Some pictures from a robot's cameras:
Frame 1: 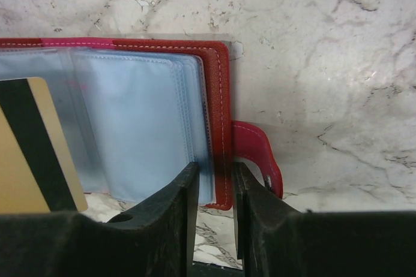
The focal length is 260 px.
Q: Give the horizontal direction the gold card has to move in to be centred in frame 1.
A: right
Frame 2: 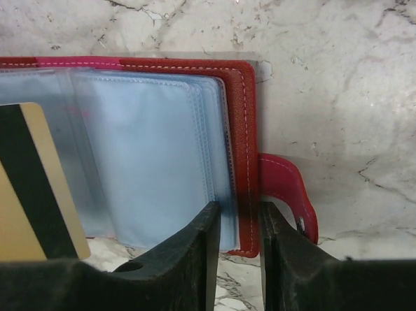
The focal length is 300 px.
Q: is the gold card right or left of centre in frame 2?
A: left
